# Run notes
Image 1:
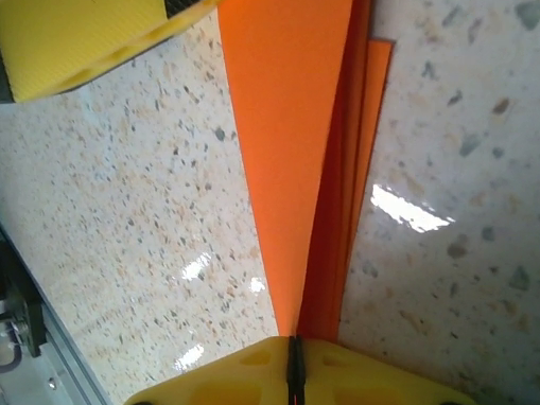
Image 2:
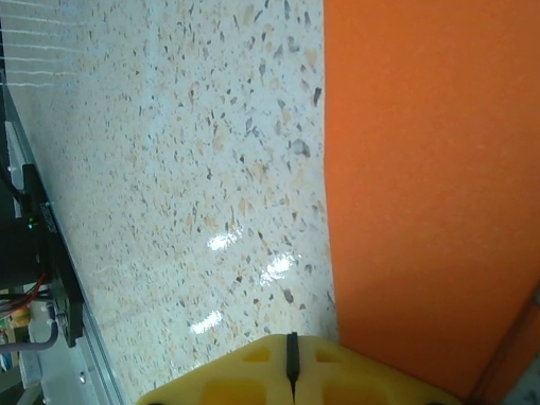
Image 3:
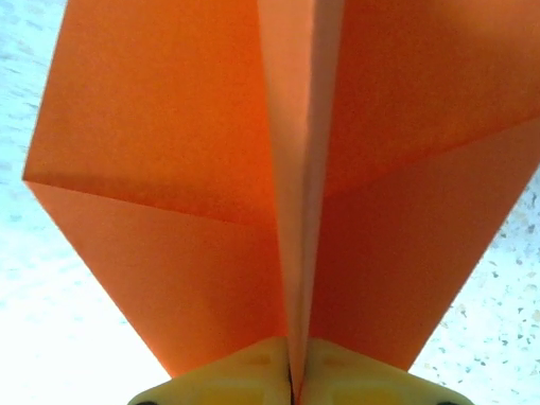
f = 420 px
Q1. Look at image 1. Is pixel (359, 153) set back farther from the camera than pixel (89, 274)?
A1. no

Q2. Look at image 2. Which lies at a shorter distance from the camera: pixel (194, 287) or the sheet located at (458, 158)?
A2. the sheet located at (458, 158)

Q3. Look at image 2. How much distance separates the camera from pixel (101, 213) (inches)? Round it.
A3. 10 inches

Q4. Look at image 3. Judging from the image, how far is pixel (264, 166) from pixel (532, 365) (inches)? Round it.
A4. 5 inches

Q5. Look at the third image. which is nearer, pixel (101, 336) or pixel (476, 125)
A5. pixel (476, 125)

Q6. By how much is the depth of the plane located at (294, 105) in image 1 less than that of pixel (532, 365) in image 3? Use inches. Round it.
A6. 2 inches

